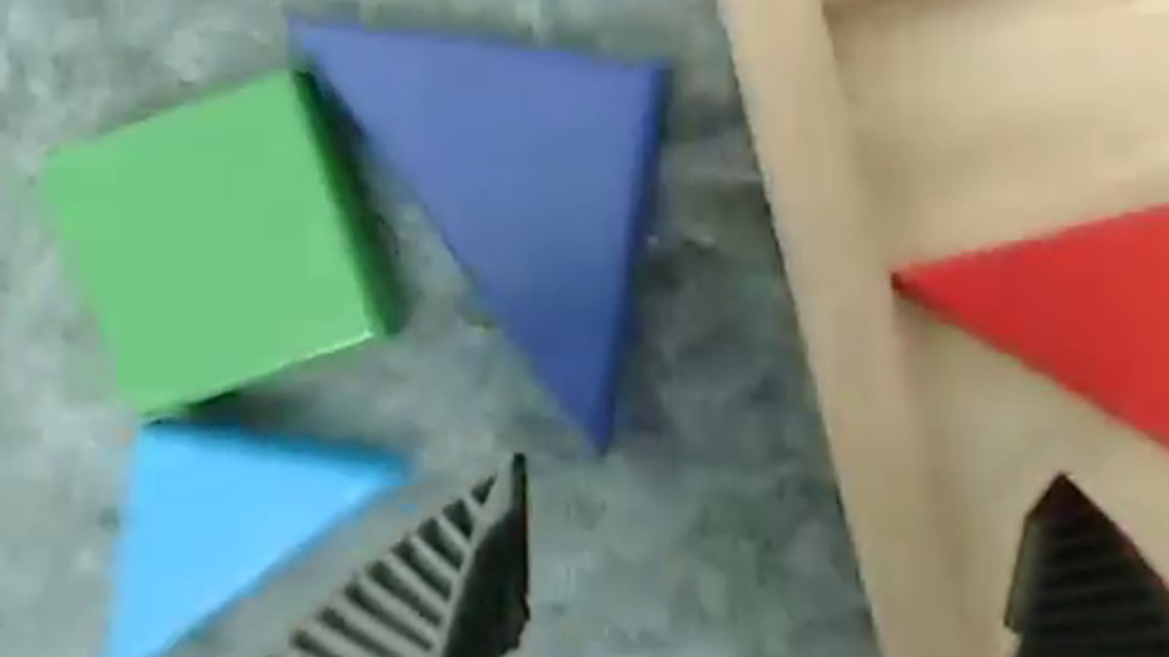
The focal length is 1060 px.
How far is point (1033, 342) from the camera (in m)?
0.131
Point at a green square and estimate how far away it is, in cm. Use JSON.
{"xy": [208, 234], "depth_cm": 13.1}
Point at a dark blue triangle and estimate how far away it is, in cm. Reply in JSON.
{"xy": [519, 187], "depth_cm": 13.0}
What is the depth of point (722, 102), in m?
0.137
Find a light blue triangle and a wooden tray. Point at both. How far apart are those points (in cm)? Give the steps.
Light blue triangle: pixel (208, 516), depth ~ 13.3 cm
Wooden tray: pixel (800, 201), depth ~ 12.7 cm
Offset across the image ~ 8.3 cm
Depth offset = 13.3 - 12.7 = 0.6 cm
Straight-line distance = sqrt(offset across the image**2 + depth offset**2) = sqrt(8.3**2 + 0.6**2) = 8.3 cm
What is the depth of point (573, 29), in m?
0.138
